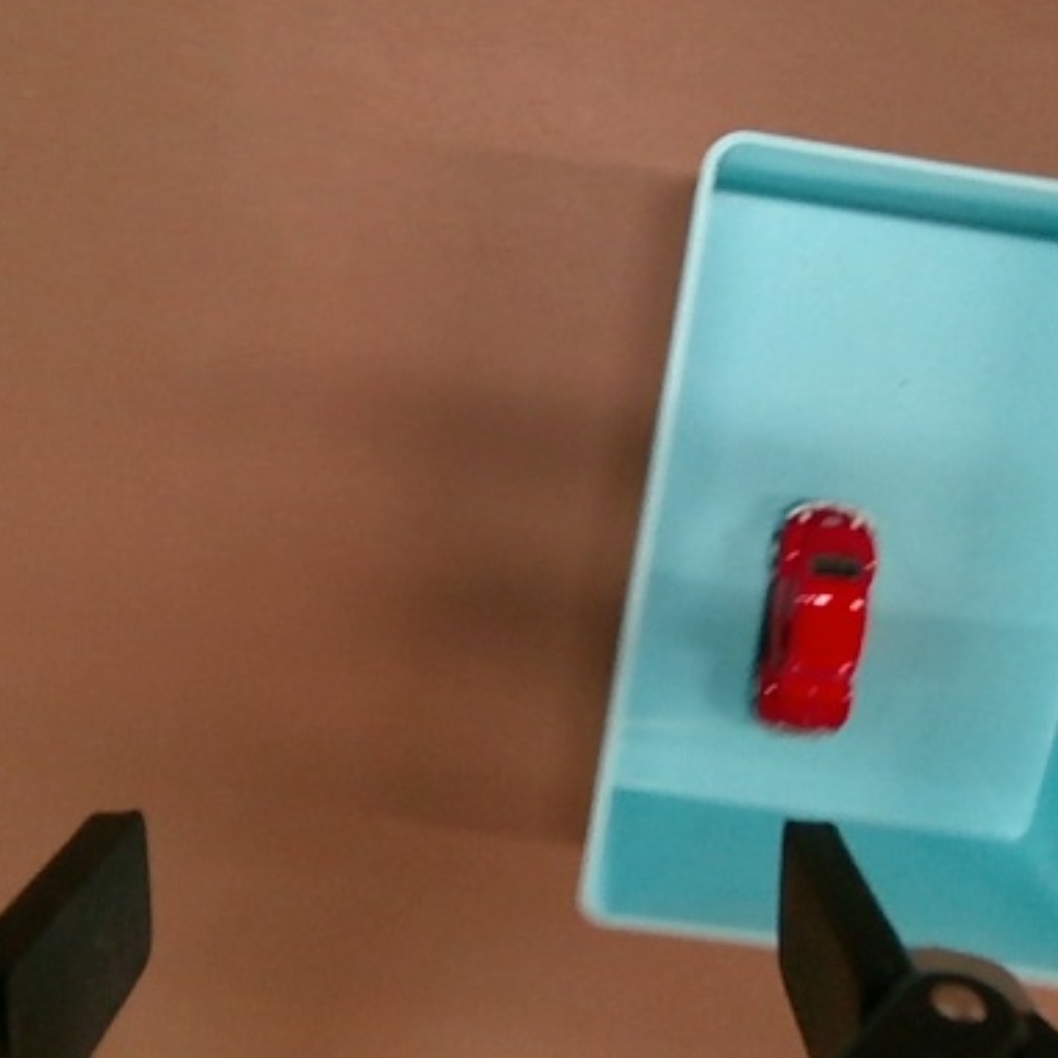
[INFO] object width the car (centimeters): 4.3
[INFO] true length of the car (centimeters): 10.3
